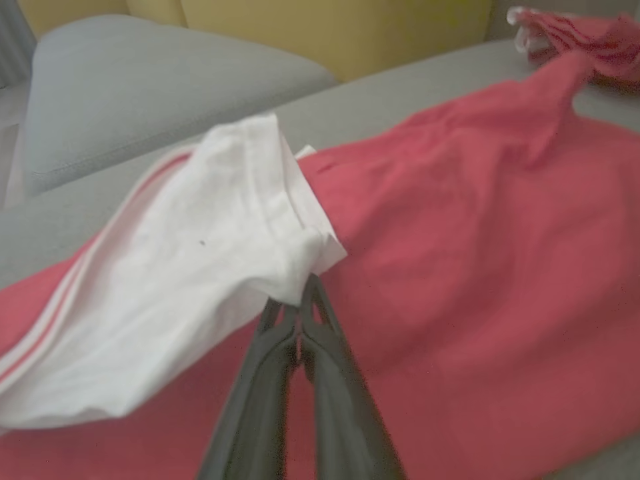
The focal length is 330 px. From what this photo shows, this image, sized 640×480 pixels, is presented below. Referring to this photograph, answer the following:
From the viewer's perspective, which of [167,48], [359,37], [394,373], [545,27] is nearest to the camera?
[394,373]

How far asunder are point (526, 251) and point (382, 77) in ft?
1.071

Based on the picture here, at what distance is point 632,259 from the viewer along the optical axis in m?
0.140

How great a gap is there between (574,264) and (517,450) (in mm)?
77

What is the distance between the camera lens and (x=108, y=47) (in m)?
0.908

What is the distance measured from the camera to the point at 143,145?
1.502 feet

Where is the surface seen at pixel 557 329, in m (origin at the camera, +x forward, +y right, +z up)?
(0.128, 0.091, -0.034)

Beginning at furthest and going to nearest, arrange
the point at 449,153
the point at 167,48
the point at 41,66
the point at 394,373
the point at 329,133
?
the point at 41,66
the point at 167,48
the point at 329,133
the point at 449,153
the point at 394,373

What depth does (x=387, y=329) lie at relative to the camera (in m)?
0.123

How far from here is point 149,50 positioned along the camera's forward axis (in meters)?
0.783

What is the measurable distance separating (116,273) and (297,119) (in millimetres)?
247

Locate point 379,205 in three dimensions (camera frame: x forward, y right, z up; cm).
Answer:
(14.2, 2.5, 1.5)

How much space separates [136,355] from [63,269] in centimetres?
6.7

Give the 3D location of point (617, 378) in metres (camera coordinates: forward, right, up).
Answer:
(0.121, 0.110, -0.051)

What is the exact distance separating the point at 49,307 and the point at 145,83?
56.3 cm

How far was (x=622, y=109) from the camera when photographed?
29.1cm

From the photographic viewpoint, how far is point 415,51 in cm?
61.2

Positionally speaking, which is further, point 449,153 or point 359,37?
point 359,37

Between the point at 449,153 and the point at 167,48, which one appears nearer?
the point at 449,153

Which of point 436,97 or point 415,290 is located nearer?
point 415,290

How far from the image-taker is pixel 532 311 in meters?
0.131

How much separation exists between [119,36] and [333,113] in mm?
1153

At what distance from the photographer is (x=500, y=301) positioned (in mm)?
135
